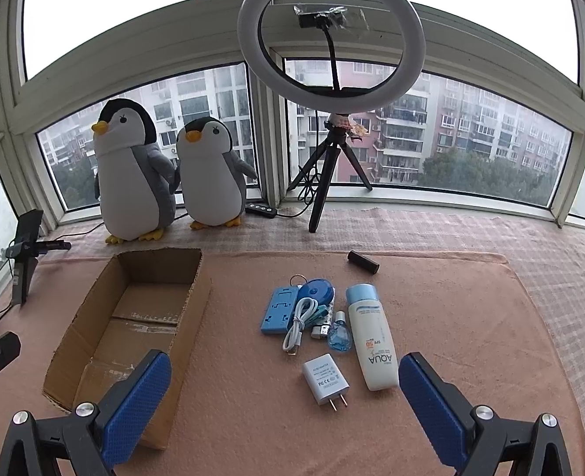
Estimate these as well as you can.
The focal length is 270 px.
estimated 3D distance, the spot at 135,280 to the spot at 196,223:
18cm
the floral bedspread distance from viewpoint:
not in the image
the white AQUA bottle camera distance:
28cm
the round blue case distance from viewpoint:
35cm
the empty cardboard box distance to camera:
27cm
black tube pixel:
364,262
